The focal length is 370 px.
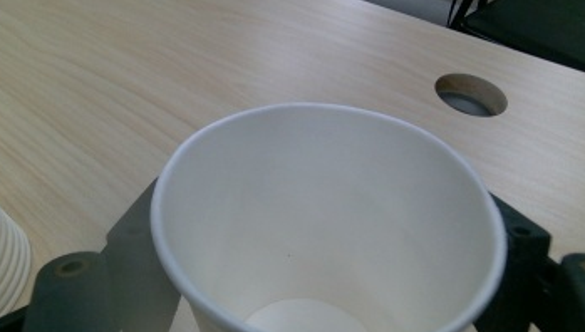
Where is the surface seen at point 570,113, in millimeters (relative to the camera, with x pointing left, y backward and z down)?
(-190, -258, -36)

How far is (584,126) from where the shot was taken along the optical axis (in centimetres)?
24.8

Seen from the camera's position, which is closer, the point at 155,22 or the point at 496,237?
the point at 496,237

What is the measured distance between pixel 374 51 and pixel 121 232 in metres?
0.266

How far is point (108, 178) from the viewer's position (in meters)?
0.191

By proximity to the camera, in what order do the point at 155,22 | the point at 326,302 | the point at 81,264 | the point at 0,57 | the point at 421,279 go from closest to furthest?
1. the point at 81,264
2. the point at 421,279
3. the point at 326,302
4. the point at 0,57
5. the point at 155,22

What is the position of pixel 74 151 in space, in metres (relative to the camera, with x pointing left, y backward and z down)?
(0.124, -0.202, -0.008)

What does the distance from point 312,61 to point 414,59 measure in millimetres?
81

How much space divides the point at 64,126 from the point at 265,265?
17.1 centimetres

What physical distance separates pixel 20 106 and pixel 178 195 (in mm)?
213

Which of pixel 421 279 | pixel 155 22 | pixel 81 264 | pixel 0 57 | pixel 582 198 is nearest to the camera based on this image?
pixel 81 264

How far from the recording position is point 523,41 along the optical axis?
0.796m

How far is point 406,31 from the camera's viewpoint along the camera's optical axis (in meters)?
0.318

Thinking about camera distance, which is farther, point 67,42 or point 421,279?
point 67,42

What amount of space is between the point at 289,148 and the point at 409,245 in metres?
0.039

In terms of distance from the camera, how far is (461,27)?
89.7 cm

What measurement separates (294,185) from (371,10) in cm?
29.0

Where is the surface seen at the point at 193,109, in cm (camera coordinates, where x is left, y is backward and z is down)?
(6.4, -23.2, -3.6)

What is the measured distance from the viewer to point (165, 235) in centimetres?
6.5

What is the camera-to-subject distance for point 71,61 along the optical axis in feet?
0.849

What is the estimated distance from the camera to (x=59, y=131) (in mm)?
211

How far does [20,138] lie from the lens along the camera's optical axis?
206 millimetres

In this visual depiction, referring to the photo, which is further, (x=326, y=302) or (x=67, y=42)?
(x=67, y=42)
